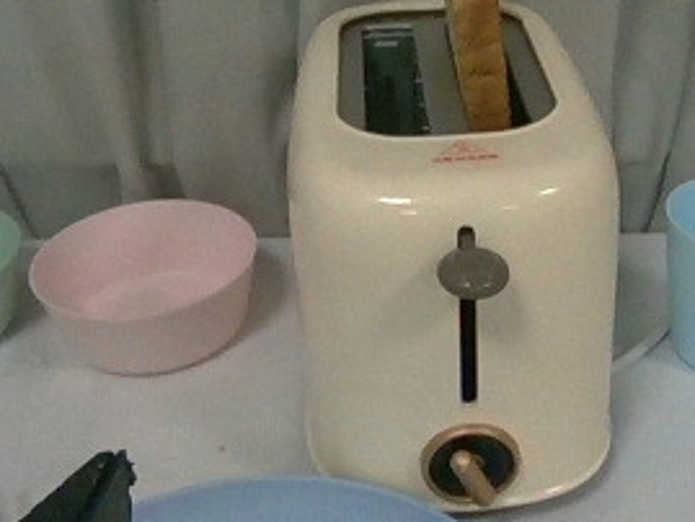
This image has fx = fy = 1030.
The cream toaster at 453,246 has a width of 12 cm.
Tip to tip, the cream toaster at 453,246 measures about 19 cm.
